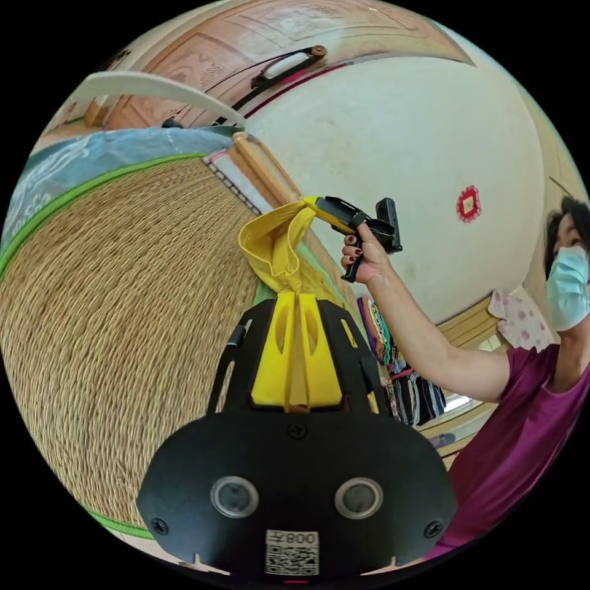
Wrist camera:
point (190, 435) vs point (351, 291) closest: Point (190, 435)
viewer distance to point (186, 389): 16.5cm
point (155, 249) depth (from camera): 19.2cm
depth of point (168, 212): 22.6cm
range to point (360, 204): 103.4cm
